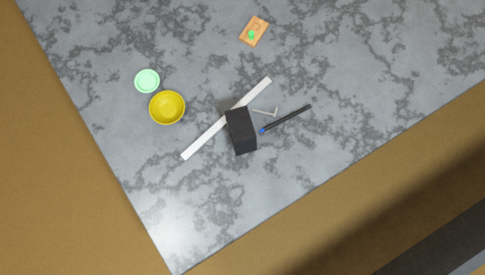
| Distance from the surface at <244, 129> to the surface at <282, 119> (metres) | 0.143 |
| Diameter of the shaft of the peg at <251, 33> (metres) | 0.013 |
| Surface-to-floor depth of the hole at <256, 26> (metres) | 0.006 |
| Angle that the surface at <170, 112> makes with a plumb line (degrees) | 90 |
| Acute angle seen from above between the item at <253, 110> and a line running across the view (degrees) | 15 |
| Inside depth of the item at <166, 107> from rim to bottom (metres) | 0.022 |
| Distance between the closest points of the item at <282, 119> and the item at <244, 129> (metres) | 0.013 |
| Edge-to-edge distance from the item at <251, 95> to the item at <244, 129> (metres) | 0.007 |
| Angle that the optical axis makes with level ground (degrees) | 74 |
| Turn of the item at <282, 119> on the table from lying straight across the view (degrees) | 27 |
